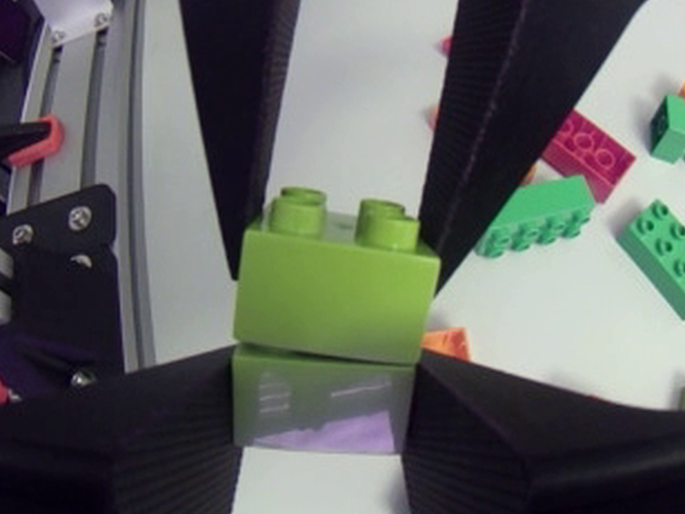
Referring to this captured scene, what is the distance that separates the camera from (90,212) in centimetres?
24.2

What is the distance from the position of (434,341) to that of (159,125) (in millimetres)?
231

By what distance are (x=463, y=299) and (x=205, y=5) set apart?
0.709 feet

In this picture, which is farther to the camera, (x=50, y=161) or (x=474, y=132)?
(x=50, y=161)

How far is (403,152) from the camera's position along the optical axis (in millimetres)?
296

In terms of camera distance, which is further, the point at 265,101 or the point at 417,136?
the point at 417,136

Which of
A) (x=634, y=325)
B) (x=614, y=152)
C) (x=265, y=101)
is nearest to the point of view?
(x=265, y=101)

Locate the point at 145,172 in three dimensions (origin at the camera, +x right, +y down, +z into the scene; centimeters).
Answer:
(-12.7, -5.3, 30.6)

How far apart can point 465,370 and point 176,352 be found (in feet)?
0.677

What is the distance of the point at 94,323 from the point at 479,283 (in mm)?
189

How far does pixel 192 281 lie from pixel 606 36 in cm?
24.6

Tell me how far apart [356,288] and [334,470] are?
17.1cm

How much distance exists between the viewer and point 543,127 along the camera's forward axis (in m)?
0.073

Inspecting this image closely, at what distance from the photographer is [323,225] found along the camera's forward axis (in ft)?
0.300

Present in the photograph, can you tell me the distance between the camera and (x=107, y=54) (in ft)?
1.005

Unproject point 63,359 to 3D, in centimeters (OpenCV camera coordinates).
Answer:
(-12.0, 4.6, 19.4)

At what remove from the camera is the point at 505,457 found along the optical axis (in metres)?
0.047

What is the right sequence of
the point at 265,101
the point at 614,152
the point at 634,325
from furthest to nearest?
the point at 614,152 → the point at 634,325 → the point at 265,101

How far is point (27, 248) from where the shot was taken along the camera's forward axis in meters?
0.182

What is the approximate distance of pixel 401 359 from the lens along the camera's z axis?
88mm

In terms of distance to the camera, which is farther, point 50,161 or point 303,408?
point 50,161

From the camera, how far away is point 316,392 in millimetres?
89

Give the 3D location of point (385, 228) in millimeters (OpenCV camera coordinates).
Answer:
(7, -5, 84)
